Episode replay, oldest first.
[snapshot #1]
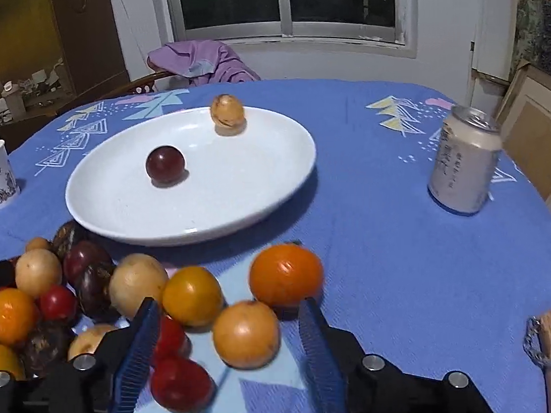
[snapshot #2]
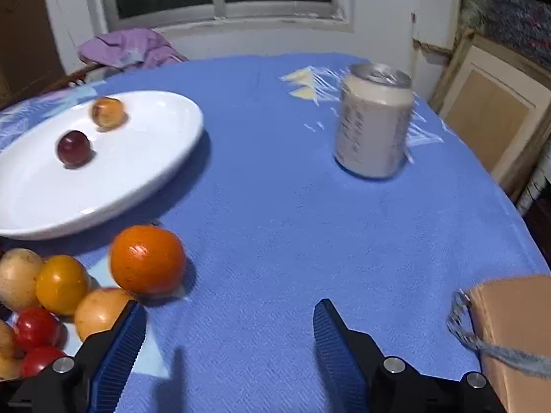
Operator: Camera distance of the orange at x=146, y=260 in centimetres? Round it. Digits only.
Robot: 16
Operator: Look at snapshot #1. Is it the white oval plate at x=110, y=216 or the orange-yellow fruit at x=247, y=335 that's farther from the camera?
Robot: white oval plate
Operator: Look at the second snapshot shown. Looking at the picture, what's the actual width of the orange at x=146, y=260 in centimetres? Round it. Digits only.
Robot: 5
